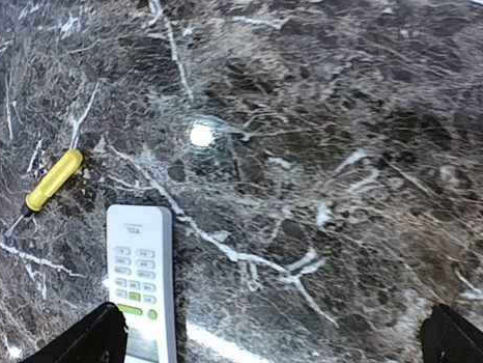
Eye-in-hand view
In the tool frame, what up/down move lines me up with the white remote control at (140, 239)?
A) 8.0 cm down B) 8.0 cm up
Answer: A
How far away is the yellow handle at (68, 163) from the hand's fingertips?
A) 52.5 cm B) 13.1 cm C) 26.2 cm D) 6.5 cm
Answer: C
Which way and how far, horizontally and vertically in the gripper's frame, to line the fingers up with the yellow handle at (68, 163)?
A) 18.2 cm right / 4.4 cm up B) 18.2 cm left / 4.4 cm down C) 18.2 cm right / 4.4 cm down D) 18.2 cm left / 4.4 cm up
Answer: B
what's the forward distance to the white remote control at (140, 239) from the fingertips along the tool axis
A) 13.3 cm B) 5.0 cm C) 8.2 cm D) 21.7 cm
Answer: A
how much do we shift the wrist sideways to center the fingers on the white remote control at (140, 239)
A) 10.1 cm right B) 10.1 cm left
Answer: B
